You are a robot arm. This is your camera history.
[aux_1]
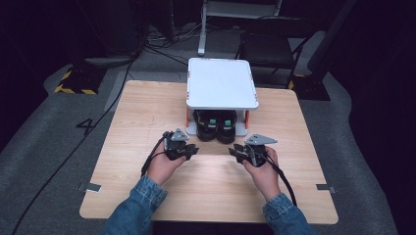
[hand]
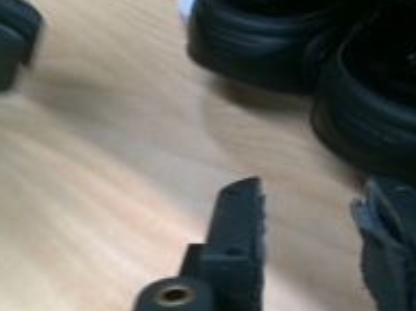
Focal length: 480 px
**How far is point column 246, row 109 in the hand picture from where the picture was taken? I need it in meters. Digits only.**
0.213

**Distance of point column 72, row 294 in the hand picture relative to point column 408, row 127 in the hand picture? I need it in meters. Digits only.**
0.124

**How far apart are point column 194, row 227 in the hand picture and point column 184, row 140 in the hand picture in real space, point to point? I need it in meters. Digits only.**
0.046

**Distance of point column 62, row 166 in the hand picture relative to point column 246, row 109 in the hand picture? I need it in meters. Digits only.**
0.083

